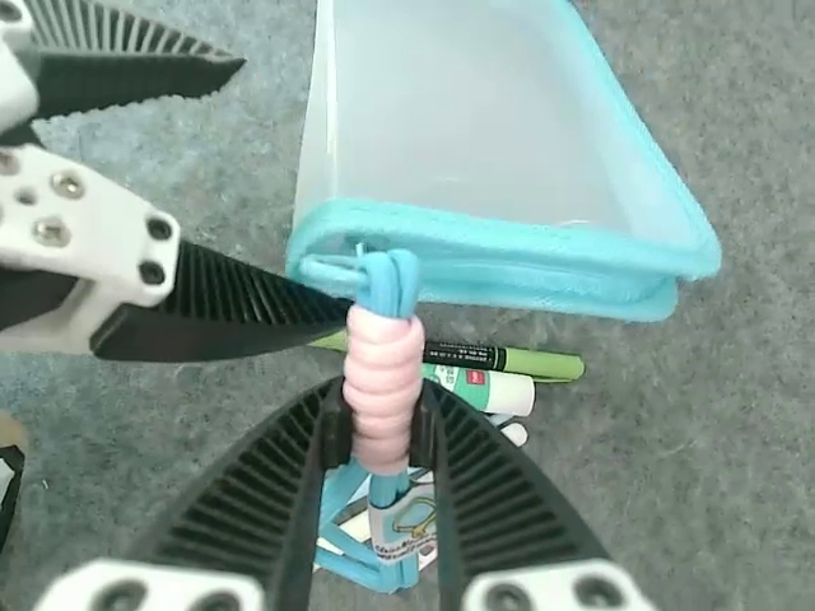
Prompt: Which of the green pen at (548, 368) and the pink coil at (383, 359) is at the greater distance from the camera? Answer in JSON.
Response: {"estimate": "green pen"}

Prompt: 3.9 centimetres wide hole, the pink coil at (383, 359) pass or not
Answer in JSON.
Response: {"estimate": true}

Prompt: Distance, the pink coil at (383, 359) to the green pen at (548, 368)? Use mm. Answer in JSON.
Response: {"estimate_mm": 184}

